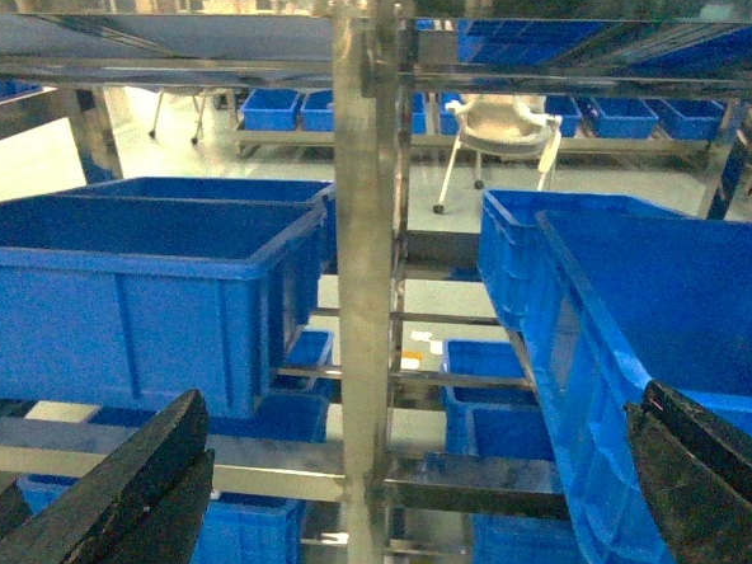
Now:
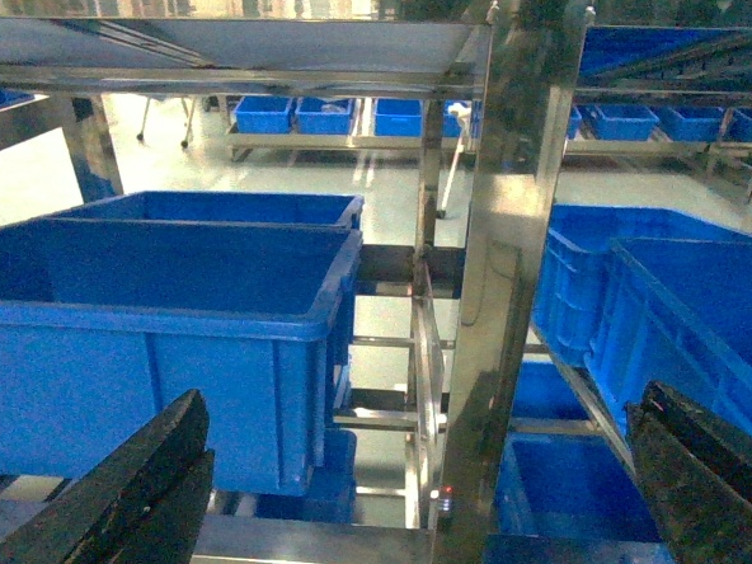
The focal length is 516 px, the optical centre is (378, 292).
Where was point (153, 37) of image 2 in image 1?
[116, 30]
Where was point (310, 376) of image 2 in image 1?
[251, 313]
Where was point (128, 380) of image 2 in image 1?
[101, 314]
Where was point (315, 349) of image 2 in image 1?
[256, 289]
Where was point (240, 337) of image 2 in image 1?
[190, 276]
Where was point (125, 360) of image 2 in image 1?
[98, 296]
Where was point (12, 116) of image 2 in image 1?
[22, 105]
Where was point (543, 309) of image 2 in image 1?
[495, 282]
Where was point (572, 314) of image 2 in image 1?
[513, 283]
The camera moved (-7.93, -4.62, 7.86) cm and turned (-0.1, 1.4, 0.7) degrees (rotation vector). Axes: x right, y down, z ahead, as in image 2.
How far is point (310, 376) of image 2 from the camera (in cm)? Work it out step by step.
Same point in image 1: (251, 313)
Lens distortion: small
Without the rotation = (251, 313) rotated by (0.1, -1.4, -0.7) degrees = (238, 314)
Shift in x = 238 − 310 = -72 px
Pixels from centre = 238 − 378 = -140 px
Depth = (focal length × move right − pixels from centre × move ahead) / shift = (516 × (-7.93) − (-140) × 7.86) / (-72) = (-4091.88 − (-1100.4)) / (-72) = -2991.48 / (-72) = 41.5 cm
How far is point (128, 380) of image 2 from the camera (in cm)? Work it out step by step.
Same point in image 1: (101, 314)
Lens distortion: small
Without the rotation = (101, 314) rotated by (0.1, -1.4, -0.7) degrees = (85, 317)
Shift in y = 317 − 380 = -63 px
Pixels from centre = 317 − 292 = 25 px
Depth = (focal length × move down − pixels from centre × move ahead) / shift = (516 × (-4.62) − 25 × 7.86) / (-63) = (-2383.92 − 196.5) / (-63) = -2580.42 / (-63) = 41.0 cm
